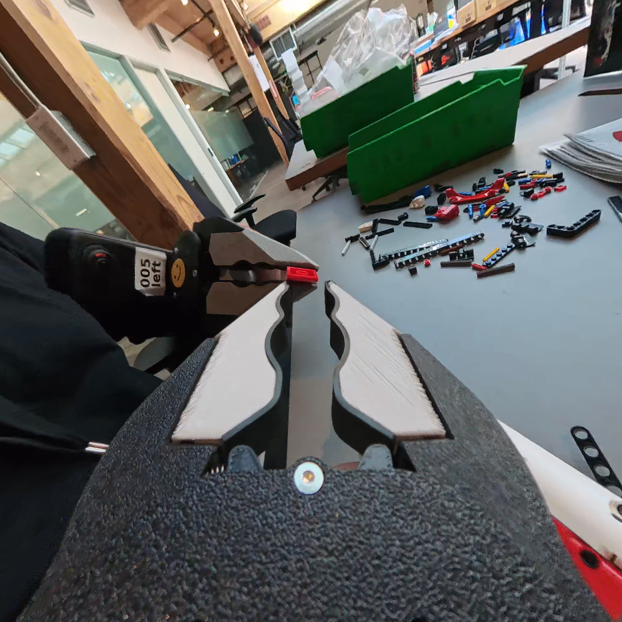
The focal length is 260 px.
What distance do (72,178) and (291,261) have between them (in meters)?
4.017

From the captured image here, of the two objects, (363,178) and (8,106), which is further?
(8,106)

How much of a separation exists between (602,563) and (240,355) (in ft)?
0.529

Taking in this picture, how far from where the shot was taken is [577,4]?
2.188m

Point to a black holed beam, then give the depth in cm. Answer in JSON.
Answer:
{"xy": [592, 455], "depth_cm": 13.9}

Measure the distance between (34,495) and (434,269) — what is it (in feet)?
1.296

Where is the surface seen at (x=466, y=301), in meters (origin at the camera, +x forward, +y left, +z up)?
(0.250, -0.149, 0.009)

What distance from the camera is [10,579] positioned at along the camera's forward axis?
150mm

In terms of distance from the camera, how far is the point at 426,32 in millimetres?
4319

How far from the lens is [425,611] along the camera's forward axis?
0.122 ft

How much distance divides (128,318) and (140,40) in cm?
572.7

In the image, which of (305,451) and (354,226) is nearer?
(305,451)

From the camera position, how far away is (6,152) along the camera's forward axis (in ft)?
8.306

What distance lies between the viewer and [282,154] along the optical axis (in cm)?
488.4

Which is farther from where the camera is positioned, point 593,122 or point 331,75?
point 331,75

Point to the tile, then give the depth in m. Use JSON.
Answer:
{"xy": [302, 275], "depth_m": 0.148}

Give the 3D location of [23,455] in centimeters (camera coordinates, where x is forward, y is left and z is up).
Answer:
(18.3, 20.2, -10.1)

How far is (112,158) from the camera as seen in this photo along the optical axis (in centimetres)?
71.7

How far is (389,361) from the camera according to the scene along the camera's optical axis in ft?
0.278
